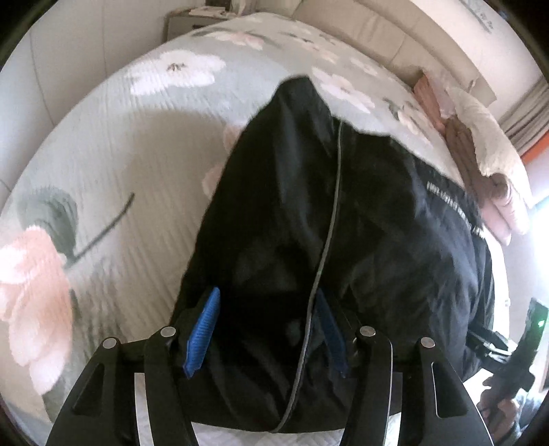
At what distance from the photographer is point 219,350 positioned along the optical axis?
123mm

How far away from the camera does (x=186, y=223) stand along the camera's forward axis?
17.6cm

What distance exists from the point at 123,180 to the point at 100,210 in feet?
0.12

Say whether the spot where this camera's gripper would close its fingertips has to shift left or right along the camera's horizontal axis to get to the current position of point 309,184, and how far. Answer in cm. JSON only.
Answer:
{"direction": "right", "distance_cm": 2.7}

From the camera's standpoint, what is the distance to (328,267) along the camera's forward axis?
0.13m

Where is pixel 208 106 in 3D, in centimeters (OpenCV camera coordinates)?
(-8.4, -17.0, 24.0)

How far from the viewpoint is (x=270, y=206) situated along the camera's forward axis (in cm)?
12.9

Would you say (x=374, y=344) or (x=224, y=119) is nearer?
(x=374, y=344)

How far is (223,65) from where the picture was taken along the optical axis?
299 mm

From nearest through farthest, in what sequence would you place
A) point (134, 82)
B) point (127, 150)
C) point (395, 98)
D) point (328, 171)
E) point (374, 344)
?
point (374, 344) → point (328, 171) → point (127, 150) → point (134, 82) → point (395, 98)

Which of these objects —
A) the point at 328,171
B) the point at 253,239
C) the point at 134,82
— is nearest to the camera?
the point at 253,239

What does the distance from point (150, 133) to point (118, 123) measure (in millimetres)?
56

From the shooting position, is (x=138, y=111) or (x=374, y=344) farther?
(x=138, y=111)

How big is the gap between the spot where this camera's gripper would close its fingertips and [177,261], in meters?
0.08

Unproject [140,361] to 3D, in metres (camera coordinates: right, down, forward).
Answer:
(-0.049, 0.048, 0.058)

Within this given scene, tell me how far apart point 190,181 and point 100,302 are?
0.14 m

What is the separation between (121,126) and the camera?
0.19m

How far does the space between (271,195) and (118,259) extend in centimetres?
13.7

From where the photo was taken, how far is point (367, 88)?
0.51m

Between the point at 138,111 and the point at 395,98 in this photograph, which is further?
the point at 395,98

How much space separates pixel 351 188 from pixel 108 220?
8.24 inches

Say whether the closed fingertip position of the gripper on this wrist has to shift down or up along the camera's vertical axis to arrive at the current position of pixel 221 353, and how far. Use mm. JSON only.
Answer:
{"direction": "down", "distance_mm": 45}

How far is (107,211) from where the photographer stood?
15.3cm

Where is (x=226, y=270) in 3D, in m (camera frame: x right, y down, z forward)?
(-0.027, 0.023, 0.128)

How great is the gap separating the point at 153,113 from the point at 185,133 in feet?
0.21

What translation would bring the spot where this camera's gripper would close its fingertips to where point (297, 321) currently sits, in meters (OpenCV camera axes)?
(0.016, 0.018, -0.011)

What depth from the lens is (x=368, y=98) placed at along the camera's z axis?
0.45 meters
